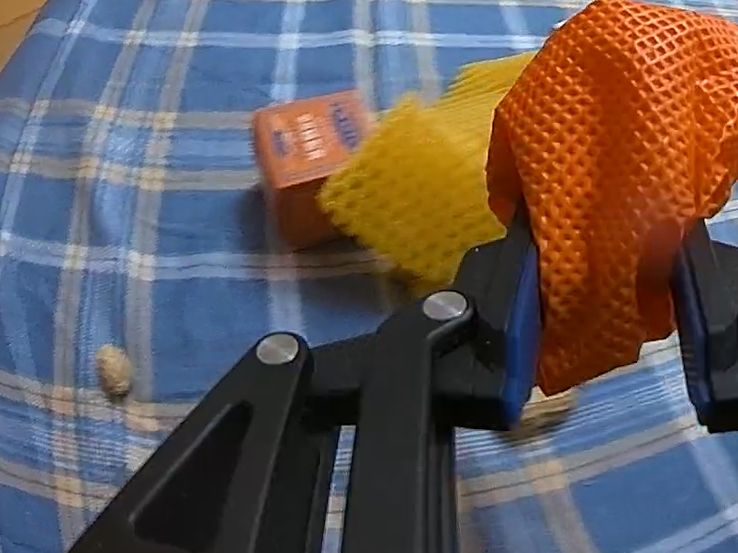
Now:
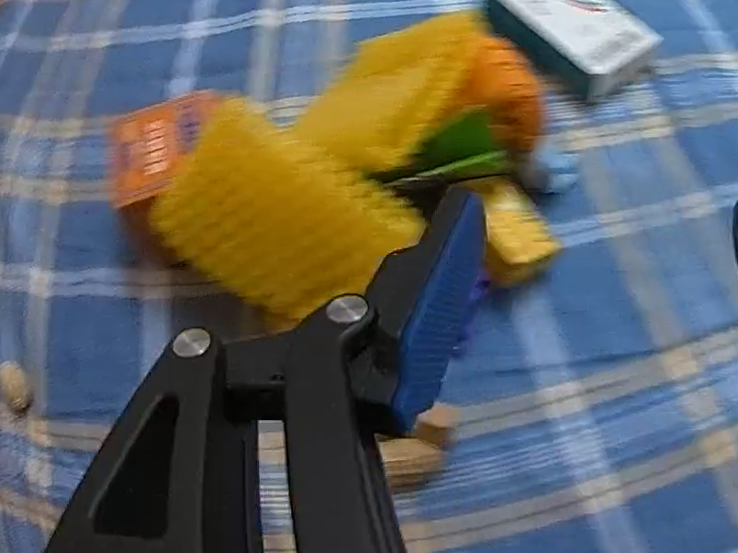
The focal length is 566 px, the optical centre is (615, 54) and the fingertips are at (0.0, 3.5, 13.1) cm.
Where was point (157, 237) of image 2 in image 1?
[324, 215]
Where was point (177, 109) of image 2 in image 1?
[327, 105]
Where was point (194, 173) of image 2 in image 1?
[367, 159]
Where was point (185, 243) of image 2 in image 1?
[355, 220]
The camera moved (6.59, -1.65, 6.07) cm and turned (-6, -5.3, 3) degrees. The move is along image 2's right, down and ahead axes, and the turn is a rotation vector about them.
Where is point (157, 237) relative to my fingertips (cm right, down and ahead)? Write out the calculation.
In image 1: (324, 215)
Lens distortion: too large to triangulate
Depth: about 14.8 cm
Right of the camera: about -16.8 cm
Down from the camera: about 6.7 cm
Offset = (right, down, depth) - fingertips = (-16.8, 6.7, 14.8) - (0.0, 3.5, 13.1) = (-16.8, 3.2, 1.7) cm
Between the fingers? no
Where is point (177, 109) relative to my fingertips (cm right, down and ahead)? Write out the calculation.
In image 1: (327, 105)
Lens distortion: too large to triangulate
Depth: about 16.7 cm
Right of the camera: about -16.7 cm
Down from the camera: about 2.1 cm
Offset = (right, down, depth) - fingertips = (-16.7, 2.1, 16.7) - (0.0, 3.5, 13.1) = (-16.7, -1.4, 3.6) cm
Between the fingers? no
